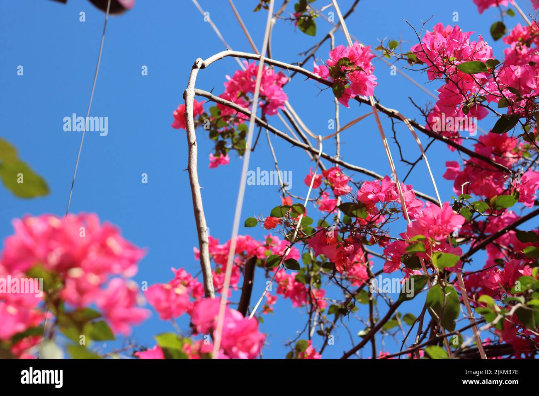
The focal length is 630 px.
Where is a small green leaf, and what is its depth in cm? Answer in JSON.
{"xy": [472, 67], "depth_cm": 122.0}
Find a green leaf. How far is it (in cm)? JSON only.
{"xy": [443, 305], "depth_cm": 96.5}
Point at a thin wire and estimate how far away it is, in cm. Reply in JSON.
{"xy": [296, 230], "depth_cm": 119.0}
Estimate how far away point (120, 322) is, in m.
0.660
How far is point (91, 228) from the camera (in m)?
0.655
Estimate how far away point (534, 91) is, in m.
1.292
